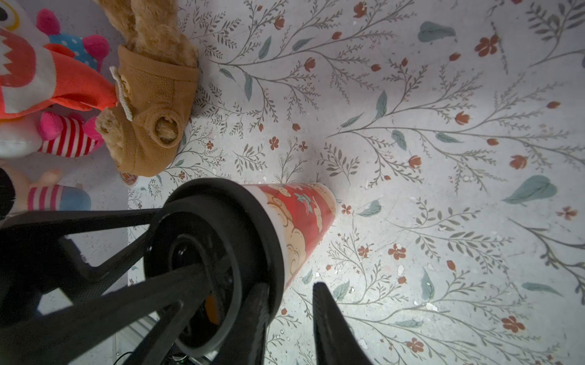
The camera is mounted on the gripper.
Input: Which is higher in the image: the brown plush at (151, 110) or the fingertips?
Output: the brown plush at (151, 110)
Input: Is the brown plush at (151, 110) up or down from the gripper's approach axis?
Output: up
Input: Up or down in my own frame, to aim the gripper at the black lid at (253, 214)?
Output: up
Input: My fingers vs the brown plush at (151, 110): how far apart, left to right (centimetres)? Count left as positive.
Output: 20.1
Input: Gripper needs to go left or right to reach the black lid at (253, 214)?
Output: left
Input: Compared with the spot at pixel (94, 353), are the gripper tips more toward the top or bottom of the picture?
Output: top
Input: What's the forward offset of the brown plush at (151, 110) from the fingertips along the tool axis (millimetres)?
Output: 239
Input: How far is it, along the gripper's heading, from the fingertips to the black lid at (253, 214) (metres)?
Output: 0.023
